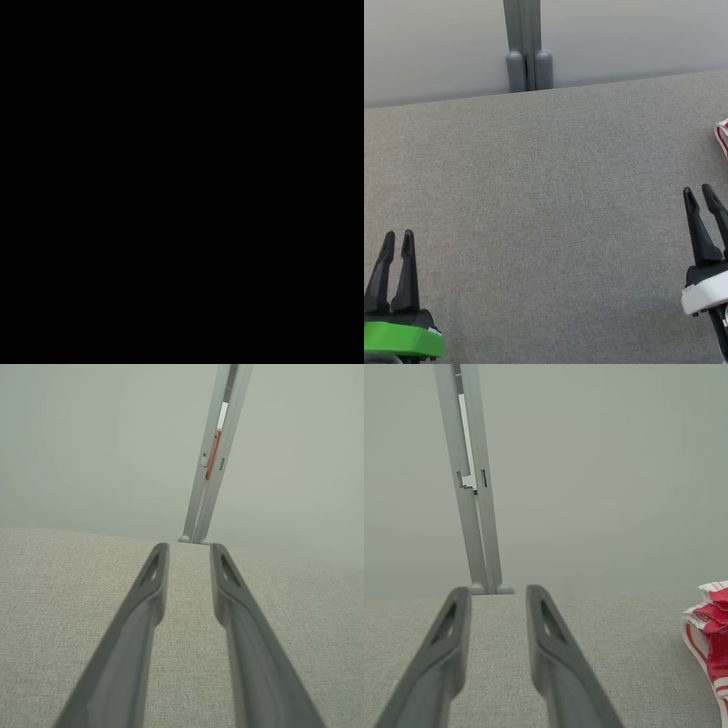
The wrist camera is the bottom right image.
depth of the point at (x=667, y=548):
76.0cm
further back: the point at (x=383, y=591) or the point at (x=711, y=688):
the point at (x=383, y=591)
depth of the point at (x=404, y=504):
72.7cm
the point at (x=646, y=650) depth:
34.1cm
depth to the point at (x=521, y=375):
64.0cm
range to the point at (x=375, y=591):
80.4cm
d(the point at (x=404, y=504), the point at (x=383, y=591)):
24.3cm
